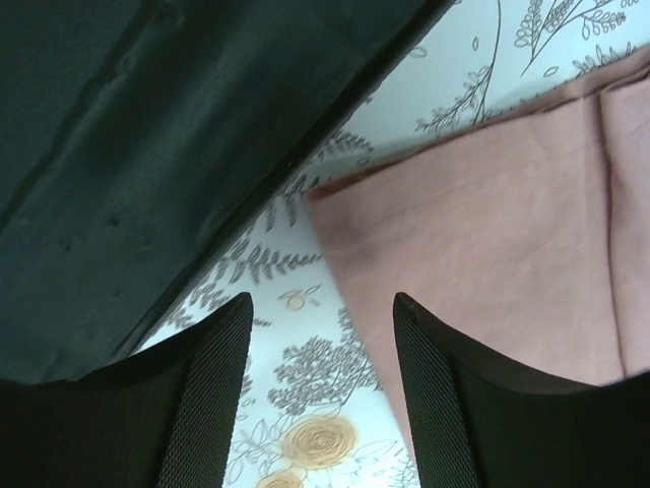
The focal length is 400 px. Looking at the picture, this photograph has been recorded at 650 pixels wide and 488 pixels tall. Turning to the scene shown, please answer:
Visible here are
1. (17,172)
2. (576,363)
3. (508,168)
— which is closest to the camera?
(17,172)

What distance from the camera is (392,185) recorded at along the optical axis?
0.514ft

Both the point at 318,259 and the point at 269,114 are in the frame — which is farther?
the point at 318,259

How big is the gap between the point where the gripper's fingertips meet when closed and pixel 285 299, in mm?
31

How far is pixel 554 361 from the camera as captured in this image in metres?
0.212

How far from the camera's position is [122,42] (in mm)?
128

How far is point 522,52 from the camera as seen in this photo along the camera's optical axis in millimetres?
146

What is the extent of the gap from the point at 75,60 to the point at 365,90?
97mm

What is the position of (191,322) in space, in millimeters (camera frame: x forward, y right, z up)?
(174, -59, -32)

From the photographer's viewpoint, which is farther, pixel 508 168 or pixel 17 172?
pixel 508 168

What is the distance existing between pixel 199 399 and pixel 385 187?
10.3 cm

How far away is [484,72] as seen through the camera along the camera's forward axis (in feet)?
0.484

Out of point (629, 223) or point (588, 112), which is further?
point (629, 223)

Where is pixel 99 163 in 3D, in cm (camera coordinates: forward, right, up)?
(14.2, -8.1, 3.1)

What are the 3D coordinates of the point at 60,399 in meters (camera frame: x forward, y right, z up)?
(0.043, -0.029, -0.017)

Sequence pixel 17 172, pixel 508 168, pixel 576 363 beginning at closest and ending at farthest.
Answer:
pixel 17 172, pixel 508 168, pixel 576 363

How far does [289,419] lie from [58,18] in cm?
19.1

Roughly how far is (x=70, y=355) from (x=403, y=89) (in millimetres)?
177

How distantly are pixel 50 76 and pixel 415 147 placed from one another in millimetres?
130

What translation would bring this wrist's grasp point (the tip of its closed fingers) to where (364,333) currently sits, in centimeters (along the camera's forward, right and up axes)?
(3.8, 2.0, -2.1)

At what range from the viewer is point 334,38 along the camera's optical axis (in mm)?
136

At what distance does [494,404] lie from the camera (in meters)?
0.059

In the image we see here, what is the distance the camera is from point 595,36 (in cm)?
14.8

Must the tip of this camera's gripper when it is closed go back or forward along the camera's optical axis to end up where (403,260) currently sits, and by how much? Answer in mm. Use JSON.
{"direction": "forward", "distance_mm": 24}

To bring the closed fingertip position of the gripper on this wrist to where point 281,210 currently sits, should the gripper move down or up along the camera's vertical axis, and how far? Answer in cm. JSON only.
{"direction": "up", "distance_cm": 3.4}

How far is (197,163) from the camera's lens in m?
0.147

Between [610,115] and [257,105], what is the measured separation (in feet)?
0.457
